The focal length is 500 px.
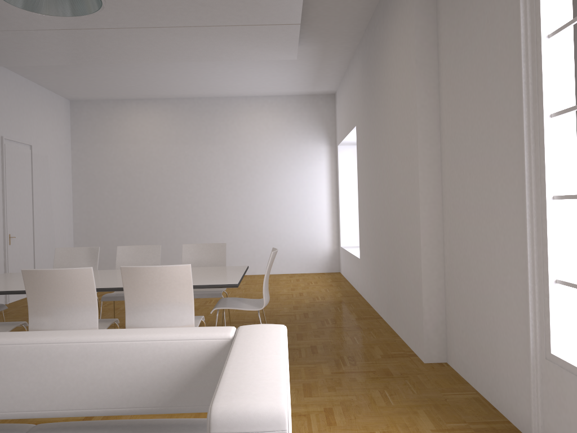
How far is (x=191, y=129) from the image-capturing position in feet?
32.1

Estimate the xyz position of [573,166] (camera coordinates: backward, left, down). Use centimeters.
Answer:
(-231, -131, -18)

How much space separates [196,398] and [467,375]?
2.54 metres

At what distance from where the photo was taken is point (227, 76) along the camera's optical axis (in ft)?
27.3

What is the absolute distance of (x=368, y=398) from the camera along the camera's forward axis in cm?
334

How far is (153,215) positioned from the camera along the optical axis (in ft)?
32.0

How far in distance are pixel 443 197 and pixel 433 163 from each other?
0.28 metres

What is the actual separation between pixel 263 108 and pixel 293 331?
5.65m

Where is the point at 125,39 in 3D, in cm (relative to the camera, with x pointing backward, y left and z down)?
(-587, 192, -196)

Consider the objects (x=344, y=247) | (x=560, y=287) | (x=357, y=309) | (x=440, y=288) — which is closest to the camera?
(x=560, y=287)

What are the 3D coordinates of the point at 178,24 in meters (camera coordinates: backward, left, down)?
(-5.46, 1.20, -1.98)

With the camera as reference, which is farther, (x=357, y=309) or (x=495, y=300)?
(x=357, y=309)

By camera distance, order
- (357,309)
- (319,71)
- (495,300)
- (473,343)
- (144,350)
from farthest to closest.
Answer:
1. (319,71)
2. (357,309)
3. (473,343)
4. (495,300)
5. (144,350)

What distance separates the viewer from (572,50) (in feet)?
7.51

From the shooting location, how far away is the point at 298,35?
592 cm

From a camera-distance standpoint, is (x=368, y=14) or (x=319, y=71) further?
(x=319, y=71)

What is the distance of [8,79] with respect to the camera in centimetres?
755

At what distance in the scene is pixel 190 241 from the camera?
9765mm

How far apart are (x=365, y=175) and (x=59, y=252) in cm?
378

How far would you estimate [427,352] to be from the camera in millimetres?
4039

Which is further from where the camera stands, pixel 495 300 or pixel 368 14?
pixel 368 14

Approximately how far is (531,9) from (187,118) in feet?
26.1

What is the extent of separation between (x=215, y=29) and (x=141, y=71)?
2.70 meters
